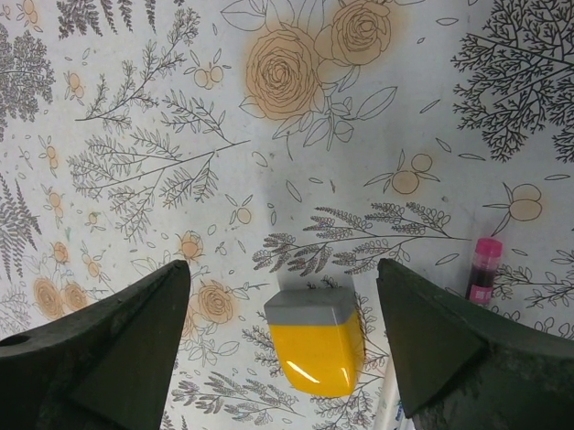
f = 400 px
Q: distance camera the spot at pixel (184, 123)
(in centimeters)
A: 22.4 cm
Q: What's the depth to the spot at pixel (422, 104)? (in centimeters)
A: 16.4 cm
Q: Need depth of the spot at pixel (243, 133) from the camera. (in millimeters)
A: 207 mm
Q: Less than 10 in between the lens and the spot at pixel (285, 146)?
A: Yes
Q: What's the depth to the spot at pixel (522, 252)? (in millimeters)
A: 160 mm
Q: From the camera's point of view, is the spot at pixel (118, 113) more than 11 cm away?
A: Yes
